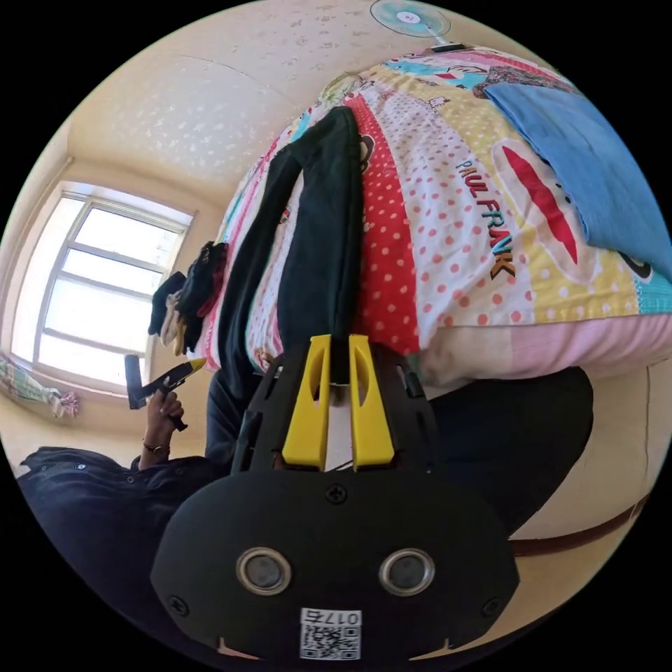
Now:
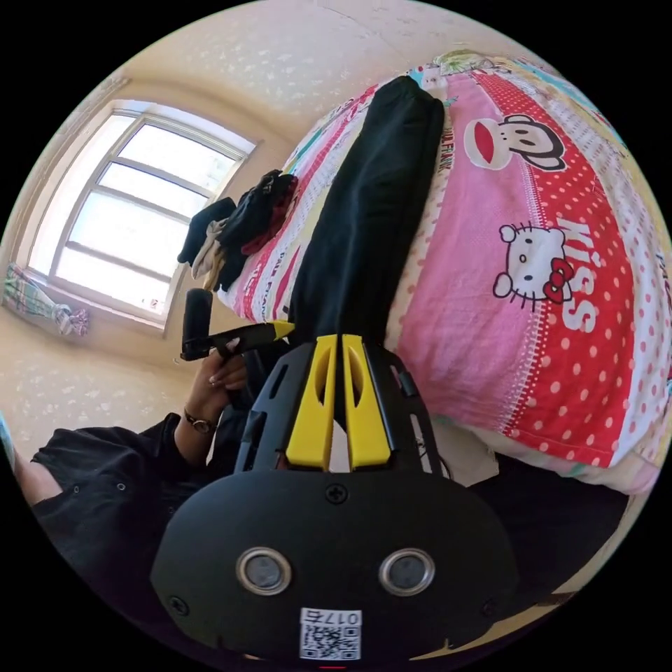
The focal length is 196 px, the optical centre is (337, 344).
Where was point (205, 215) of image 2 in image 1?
[163, 289]
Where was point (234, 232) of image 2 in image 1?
[188, 300]
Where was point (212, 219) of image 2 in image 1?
[168, 293]
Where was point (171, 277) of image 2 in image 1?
[144, 351]
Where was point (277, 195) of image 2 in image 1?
[214, 263]
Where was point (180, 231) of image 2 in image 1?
[141, 308]
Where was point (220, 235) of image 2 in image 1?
[177, 305]
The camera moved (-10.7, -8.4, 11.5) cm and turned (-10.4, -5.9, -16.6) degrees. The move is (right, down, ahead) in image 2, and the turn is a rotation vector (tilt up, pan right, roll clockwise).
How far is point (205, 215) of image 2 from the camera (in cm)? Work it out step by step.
Same point in image 1: (163, 289)
Lens distortion: too large to triangulate
Estimated depth ≈ 58.9 cm
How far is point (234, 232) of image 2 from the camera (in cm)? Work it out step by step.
Same point in image 1: (188, 300)
Lens distortion: too large to triangulate
Estimated depth ≈ 55.1 cm
